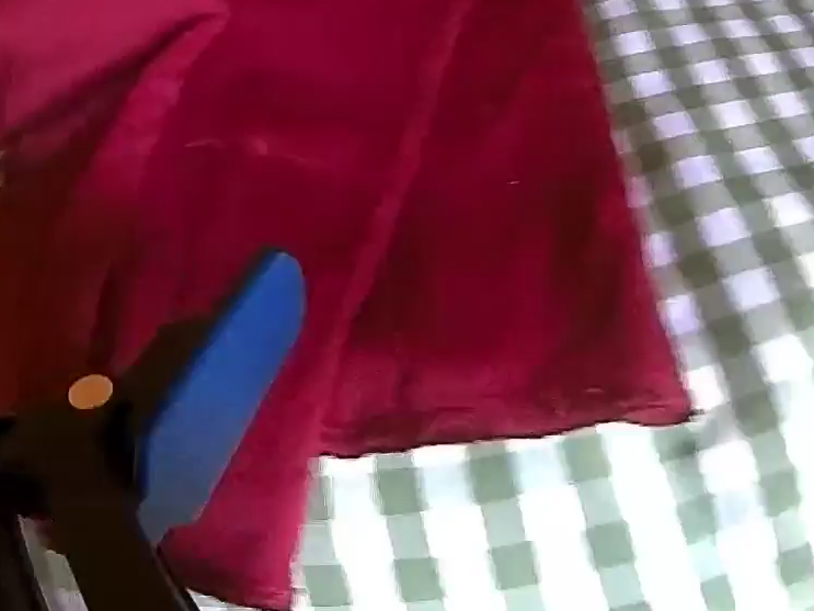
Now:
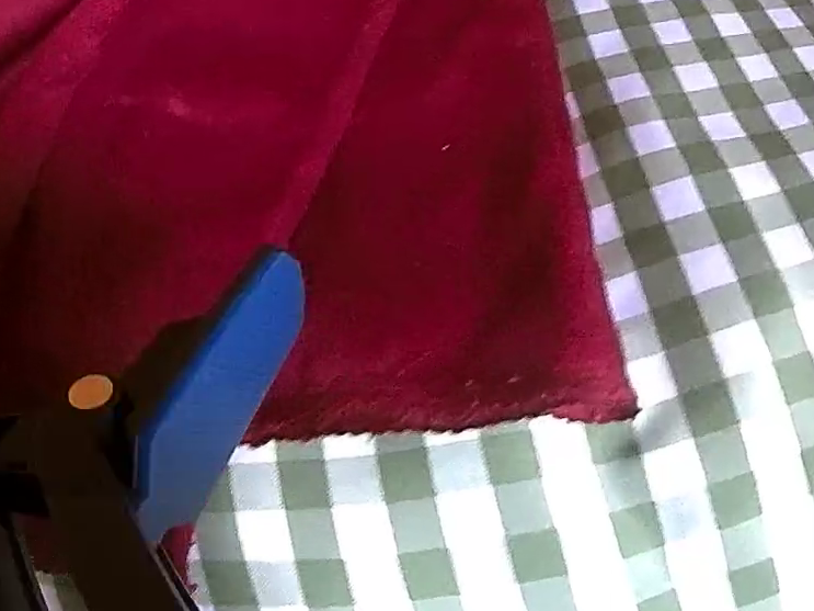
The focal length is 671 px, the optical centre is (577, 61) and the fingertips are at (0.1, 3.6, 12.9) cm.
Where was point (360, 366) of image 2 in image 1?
[453, 384]
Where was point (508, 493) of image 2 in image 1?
[584, 490]
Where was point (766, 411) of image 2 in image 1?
[804, 413]
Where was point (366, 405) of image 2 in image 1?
[460, 418]
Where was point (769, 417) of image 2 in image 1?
[807, 418]
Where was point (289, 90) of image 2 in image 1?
[364, 132]
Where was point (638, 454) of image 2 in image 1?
[695, 453]
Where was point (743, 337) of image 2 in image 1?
[784, 348]
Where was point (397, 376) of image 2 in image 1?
[486, 392]
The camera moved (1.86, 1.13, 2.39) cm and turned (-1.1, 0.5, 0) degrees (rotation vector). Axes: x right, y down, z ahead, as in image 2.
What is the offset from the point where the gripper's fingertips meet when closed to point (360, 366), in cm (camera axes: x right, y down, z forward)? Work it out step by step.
In image 1: (453, 384)
Lens distortion: too large to triangulate
Depth by eye ≈ 17.6 cm
Right of the camera ≈ -6.4 cm
Down from the camera ≈ 9.0 cm
From the fingertips = (right, down, depth) − fingertips = (-6.4, 9.0, 17.6) − (0.1, 3.6, 12.9) = (-6.5, 5.4, 4.7) cm
Between the fingers? no
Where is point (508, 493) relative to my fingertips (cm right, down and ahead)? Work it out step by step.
In image 1: (584, 490)
Lens distortion: too large to triangulate
Depth by eye ≈ 15.2 cm
Right of the camera ≈ -1.8 cm
Down from the camera ≈ 11.5 cm
From the fingertips = (right, down, depth) − fingertips = (-1.8, 11.5, 15.2) − (0.1, 3.6, 12.9) = (-1.9, 7.9, 2.3) cm
Between the fingers? no
